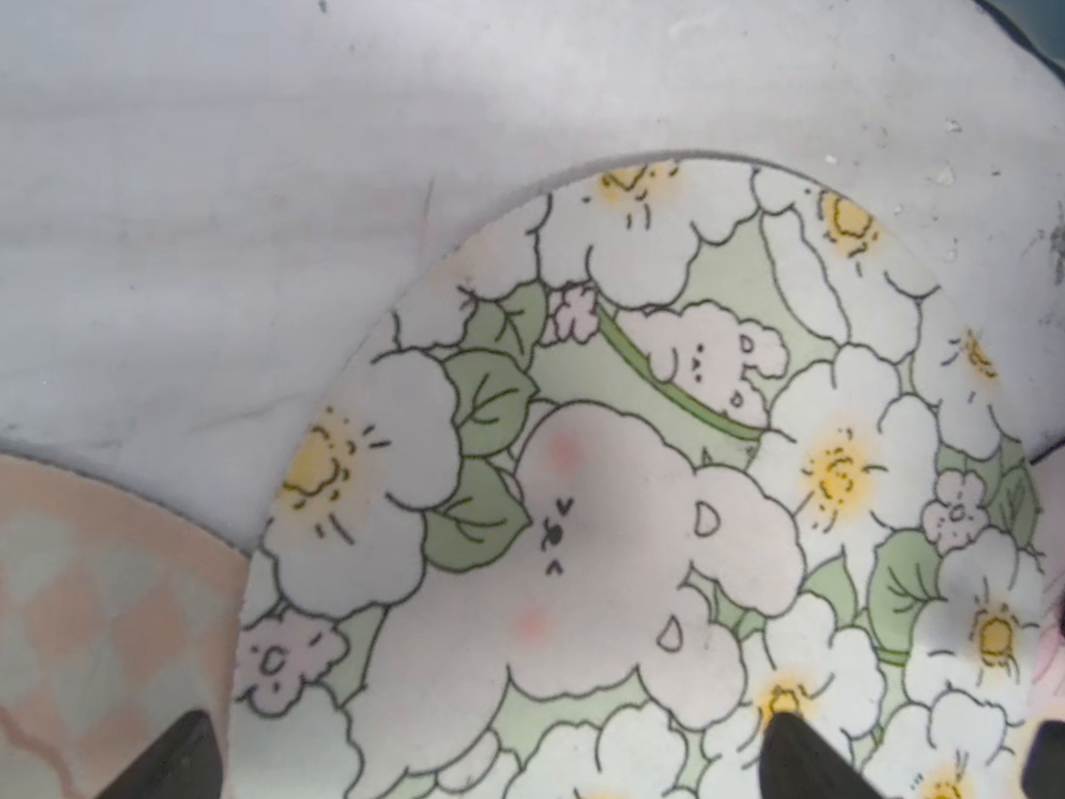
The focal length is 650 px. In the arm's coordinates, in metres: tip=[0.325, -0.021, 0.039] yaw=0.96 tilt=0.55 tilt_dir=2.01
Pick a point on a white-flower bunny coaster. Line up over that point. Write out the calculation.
White-flower bunny coaster: pixel (592, 512)
Where the gripper would land: (472, 690)
Error right in the picture ≈ 0.022 m
Error up in the picture ≈ 0.029 m
Picture right, in the arm's axes = (cos(yaw), sin(yaw)) = (cos(0.96), sin(0.96)) = (0.574, 0.819)
Picture up, in the arm's axes = (-sin(yaw), cos(yaw)) = (-0.819, 0.574)
Move = error right · picture right + error up · picture up = 0.022 · (0.574, 0.819) + 0.029 · (-0.819, 0.574) = (-0.011, 0.035) m
New position = tip + move = (0.325, -0.021) + (-0.011, 0.035) = (0.314, 0.014) m
Length of the move = √((-0.011)² + 0.035²) = 0.037 m
Already lined up (within 0.02 m)? 0.037 ≥ 0.02, so no
